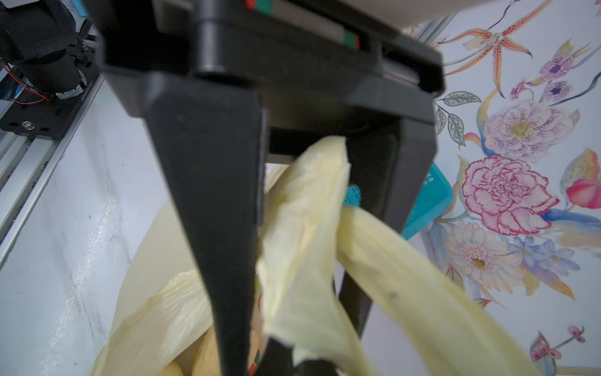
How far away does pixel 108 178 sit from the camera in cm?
33.1

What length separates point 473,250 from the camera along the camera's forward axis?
0.452 meters

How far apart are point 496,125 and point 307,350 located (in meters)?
0.598

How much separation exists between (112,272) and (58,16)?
323mm

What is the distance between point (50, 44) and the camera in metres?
0.281

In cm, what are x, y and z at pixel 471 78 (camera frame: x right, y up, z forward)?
(42.8, 22.7, 50.2)

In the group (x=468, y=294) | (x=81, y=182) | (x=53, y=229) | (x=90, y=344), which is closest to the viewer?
(x=90, y=344)

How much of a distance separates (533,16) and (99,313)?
86.0 cm

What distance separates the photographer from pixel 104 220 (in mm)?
305

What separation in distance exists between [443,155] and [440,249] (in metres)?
0.219

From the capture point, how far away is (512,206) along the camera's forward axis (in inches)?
15.89

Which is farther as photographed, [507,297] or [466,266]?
[466,266]

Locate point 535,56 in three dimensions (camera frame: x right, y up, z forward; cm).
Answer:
(46.3, 21.9, 40.0)

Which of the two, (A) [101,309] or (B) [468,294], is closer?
(A) [101,309]

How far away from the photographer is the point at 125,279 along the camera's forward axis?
28.4cm

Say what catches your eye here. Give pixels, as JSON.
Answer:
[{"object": "pale-yellow handle strip", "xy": [306, 202]}]

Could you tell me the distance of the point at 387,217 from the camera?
0.213ft

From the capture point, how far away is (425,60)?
66 mm
